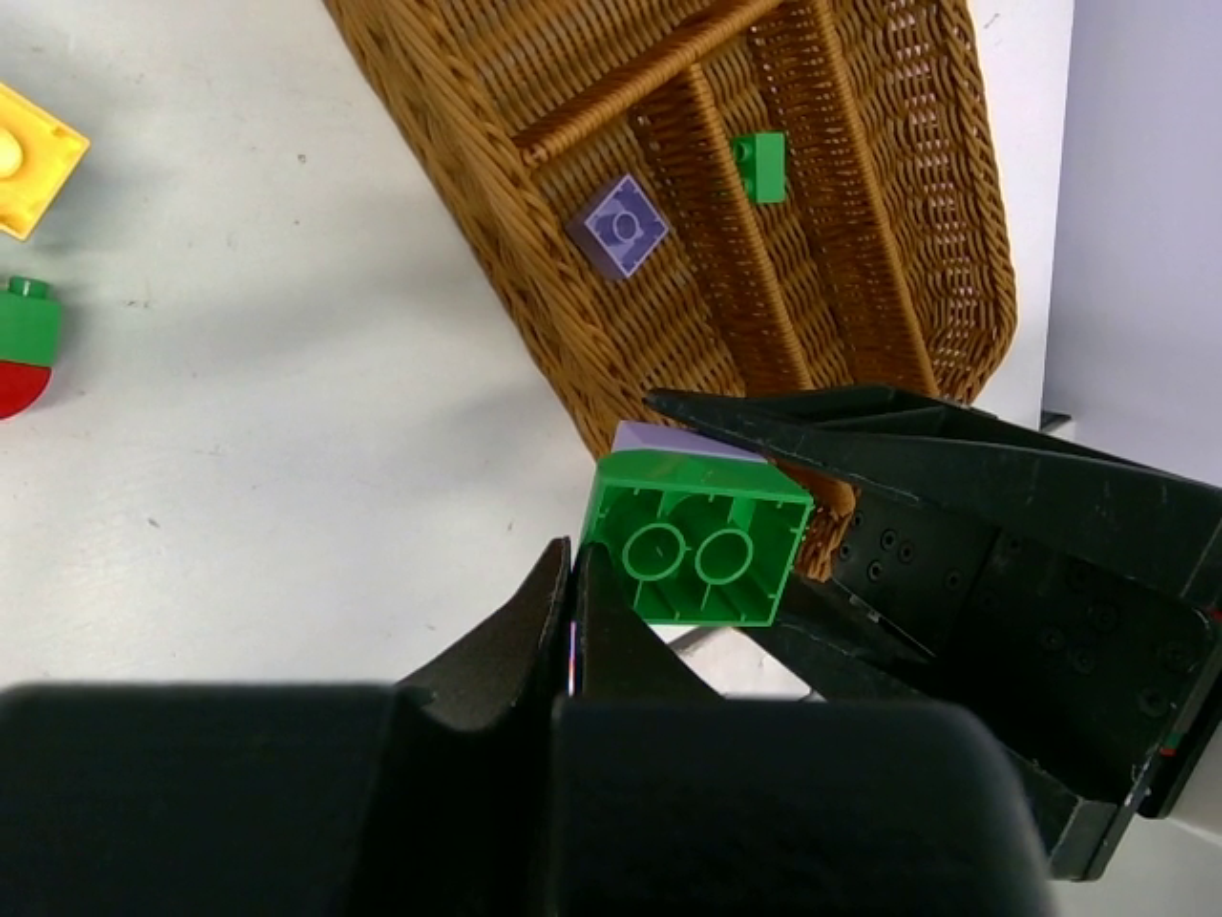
### Need the closer of the green lego at (697, 530) and the long yellow lego at (41, 148) to the camera.
the green lego

### Of the two, the purple brick at (617, 228) and the green brick at (31, 306), which is closest to the camera?
the green brick

